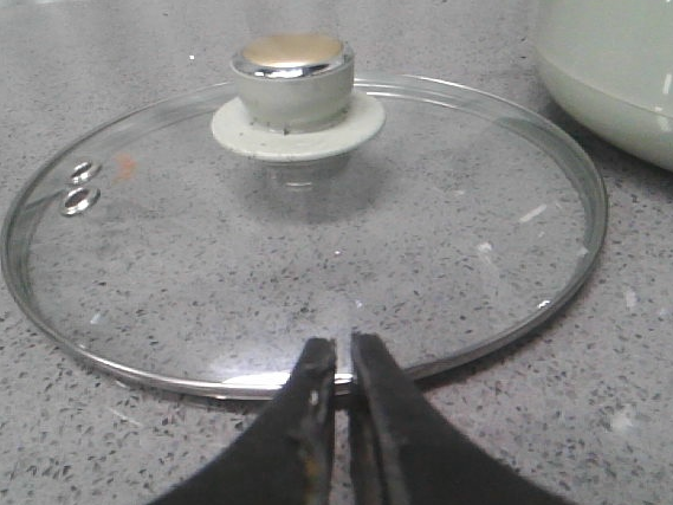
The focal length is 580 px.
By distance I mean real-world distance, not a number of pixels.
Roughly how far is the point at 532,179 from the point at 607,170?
0.034 m

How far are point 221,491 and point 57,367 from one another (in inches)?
5.58

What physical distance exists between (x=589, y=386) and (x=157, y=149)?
0.232m

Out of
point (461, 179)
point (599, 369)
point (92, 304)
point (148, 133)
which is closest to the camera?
point (599, 369)

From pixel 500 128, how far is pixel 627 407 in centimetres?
17.7

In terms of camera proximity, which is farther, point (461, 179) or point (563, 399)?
point (461, 179)

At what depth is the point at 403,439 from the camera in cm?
7.5

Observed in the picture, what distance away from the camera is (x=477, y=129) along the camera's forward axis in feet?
0.987

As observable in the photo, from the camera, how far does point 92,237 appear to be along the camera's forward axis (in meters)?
0.240

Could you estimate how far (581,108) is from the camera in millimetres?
254

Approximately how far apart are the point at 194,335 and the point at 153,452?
0.141 ft

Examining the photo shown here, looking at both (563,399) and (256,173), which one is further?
(256,173)

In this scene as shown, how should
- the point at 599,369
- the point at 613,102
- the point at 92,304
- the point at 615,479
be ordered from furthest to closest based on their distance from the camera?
the point at 613,102, the point at 92,304, the point at 599,369, the point at 615,479

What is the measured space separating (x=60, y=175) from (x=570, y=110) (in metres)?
0.242

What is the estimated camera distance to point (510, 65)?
0.376 metres

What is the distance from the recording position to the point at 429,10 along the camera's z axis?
49.5 centimetres

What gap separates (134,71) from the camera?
0.407 meters

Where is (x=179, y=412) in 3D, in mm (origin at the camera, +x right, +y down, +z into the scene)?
(-44, 45, 167)

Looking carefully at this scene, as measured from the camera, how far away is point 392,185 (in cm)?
26.1

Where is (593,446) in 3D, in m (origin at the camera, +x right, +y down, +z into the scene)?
(0.065, 0.049, 0.150)

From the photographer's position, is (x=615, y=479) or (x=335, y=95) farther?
(x=335, y=95)

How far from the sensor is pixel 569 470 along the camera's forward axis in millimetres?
145

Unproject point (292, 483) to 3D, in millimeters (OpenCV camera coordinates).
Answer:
(-5, 25, 64)
